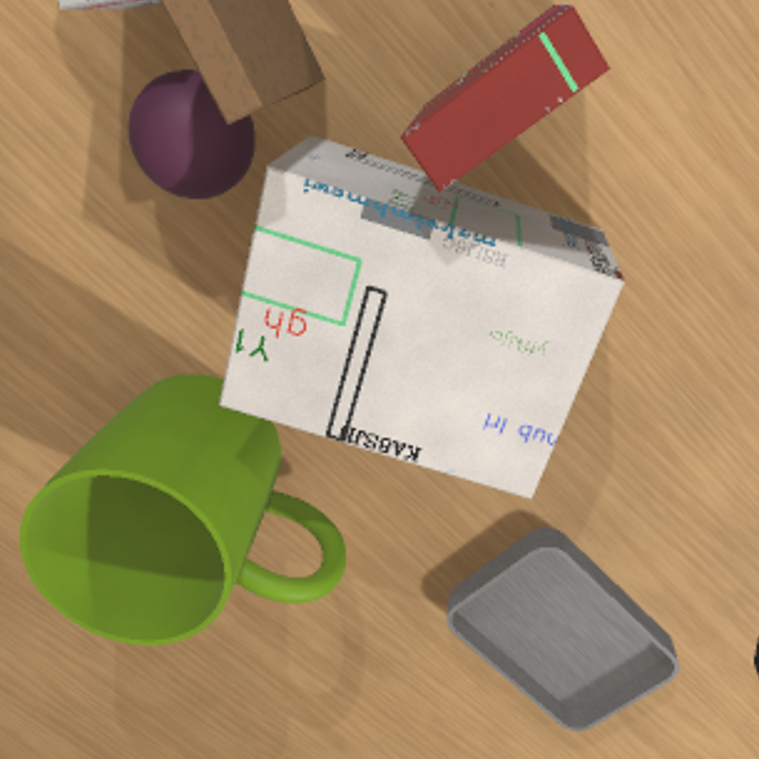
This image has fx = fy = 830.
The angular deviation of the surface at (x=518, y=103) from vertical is 90°.
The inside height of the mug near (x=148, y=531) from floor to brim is 8.5 centimeters.
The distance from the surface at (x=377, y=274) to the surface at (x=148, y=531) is 17.4 centimeters.
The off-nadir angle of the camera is 25°.
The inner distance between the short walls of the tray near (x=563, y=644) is 9.6 centimeters.
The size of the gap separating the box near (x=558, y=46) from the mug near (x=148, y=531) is 13.3 centimeters.
